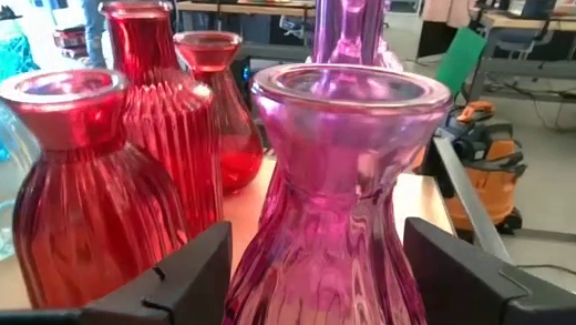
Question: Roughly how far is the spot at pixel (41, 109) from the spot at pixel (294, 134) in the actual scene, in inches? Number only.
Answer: 3.0

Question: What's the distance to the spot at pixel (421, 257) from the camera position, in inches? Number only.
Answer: 3.4

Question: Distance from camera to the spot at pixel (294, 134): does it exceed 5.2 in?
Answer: nope

